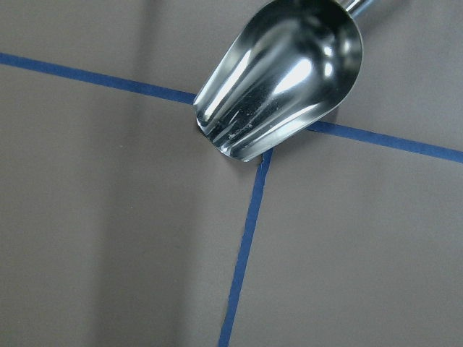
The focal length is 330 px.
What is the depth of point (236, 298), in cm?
32.5
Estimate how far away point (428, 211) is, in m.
0.315
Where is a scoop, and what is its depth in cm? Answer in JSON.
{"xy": [290, 68], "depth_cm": 28.4}
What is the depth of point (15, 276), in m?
0.327
